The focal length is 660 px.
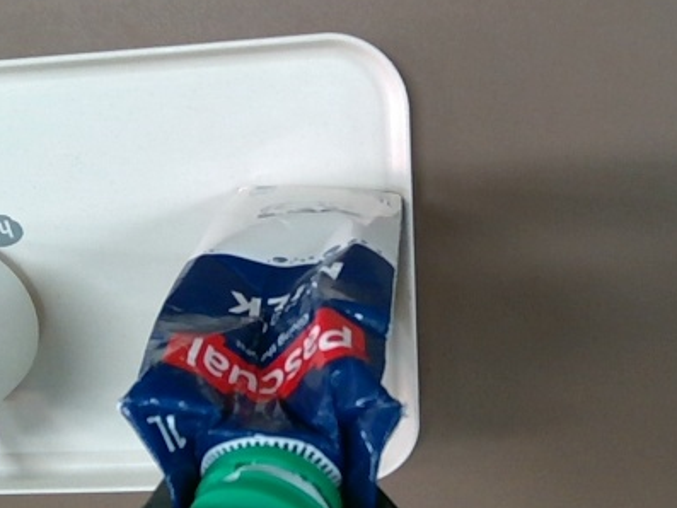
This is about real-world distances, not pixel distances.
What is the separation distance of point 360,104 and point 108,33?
118mm

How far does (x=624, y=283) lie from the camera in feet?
1.045

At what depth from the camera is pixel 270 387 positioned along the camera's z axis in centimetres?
13.7

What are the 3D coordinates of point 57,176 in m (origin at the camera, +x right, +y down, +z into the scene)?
(-0.134, -0.037, 0.309)

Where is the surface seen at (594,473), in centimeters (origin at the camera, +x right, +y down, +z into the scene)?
(13.3, 11.5, 34.7)

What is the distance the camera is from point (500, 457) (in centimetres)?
34.6

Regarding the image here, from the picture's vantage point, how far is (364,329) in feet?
0.452

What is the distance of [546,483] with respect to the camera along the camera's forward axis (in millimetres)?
349

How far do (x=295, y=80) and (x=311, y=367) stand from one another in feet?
0.619

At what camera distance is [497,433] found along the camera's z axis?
34.2 centimetres

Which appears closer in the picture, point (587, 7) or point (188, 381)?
point (188, 381)

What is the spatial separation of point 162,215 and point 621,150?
21.4 cm

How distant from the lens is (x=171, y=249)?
316 mm

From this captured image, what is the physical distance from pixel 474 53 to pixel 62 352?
0.248 meters

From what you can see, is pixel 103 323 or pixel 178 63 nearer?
pixel 178 63

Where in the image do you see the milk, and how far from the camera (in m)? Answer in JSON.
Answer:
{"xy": [273, 336], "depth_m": 0.152}

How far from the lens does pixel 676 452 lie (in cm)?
34.2

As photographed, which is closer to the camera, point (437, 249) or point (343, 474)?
point (343, 474)
